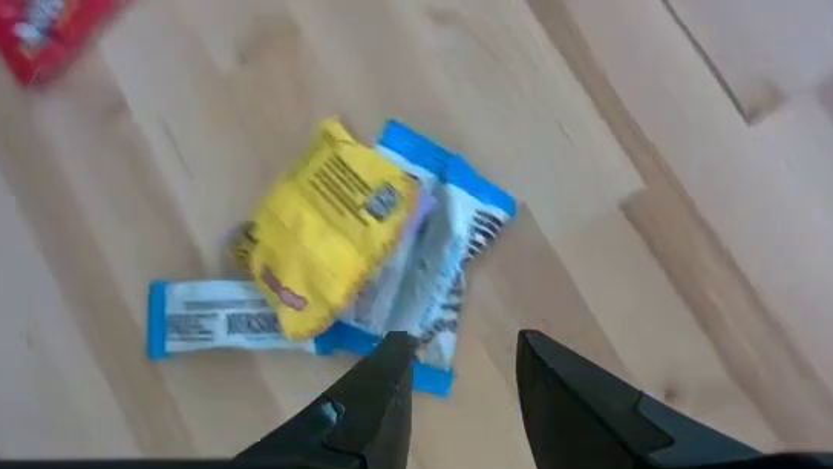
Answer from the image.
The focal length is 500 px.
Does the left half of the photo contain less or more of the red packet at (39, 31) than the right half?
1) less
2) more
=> 2)
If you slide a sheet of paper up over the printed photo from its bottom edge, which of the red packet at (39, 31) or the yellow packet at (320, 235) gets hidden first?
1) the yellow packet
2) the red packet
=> 1)
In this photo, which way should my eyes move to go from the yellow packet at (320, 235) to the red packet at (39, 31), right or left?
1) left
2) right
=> 1)
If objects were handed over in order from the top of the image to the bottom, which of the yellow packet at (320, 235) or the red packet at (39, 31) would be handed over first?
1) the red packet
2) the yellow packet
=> 1)
